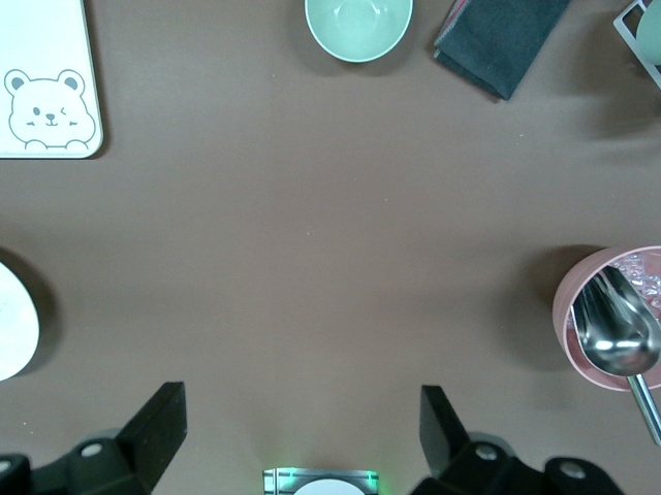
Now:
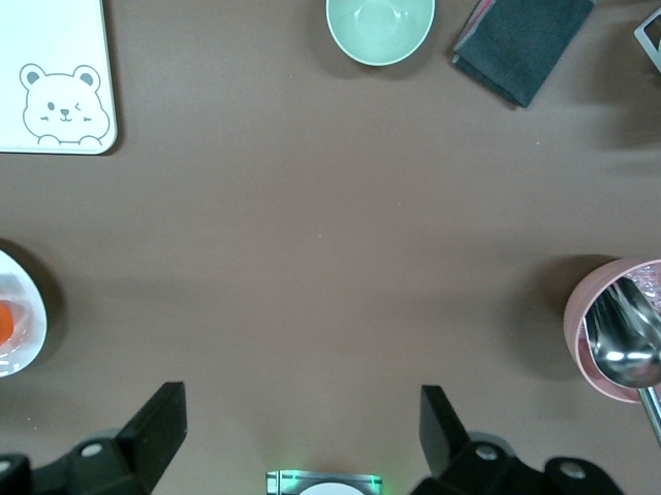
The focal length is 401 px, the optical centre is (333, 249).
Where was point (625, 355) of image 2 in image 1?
[614, 344]
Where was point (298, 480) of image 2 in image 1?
[296, 477]
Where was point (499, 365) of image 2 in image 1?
[490, 358]
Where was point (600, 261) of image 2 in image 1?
[587, 251]
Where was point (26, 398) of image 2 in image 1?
[21, 403]
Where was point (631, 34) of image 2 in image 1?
[610, 24]
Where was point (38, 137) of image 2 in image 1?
[25, 142]
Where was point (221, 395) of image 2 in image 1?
[215, 395]
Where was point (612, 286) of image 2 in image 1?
[599, 275]
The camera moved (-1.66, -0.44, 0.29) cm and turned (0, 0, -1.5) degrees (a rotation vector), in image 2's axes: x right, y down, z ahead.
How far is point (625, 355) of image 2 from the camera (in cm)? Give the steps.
Same point in image 1: (614, 344)
Lens distortion: small
Without the rotation = (614, 344) rotated by (0, 0, 1.5) degrees = (611, 351)
Shift in x = 611 - 625 = -14 px
Pixels from centre = 611 - 333 = 278 px
Depth = (focal length * move right - pixels from centre * move ahead) / shift = (401 * (-1.66) - 278 * 0.29) / (-14) = (-665.66 - 80.62) / (-14) = -746.28 / (-14) = 53.3 cm
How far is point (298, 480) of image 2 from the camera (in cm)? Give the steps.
Same point in image 1: (296, 477)
Lens distortion: small
Without the rotation = (296, 477) rotated by (0, 0, 1.5) degrees = (290, 476)
Shift in x = 290 - 298 = -8 px, too small to triangulate
Depth by eye ≈ 67.4 cm
